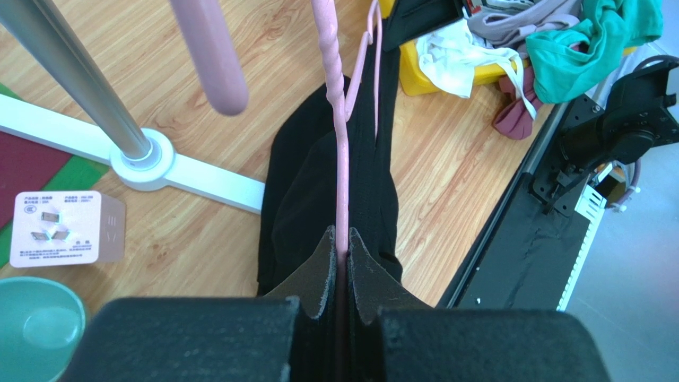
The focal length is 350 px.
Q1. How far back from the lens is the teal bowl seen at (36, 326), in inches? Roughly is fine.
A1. Approx. 12 in

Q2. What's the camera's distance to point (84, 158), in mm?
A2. Approx. 343 mm

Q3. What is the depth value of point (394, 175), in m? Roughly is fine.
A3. Approx. 0.42 m

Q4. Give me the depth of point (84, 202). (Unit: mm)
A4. Approx. 281 mm

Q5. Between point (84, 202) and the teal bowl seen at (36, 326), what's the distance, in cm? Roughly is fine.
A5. Approx. 12 cm

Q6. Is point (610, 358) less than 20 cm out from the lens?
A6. No

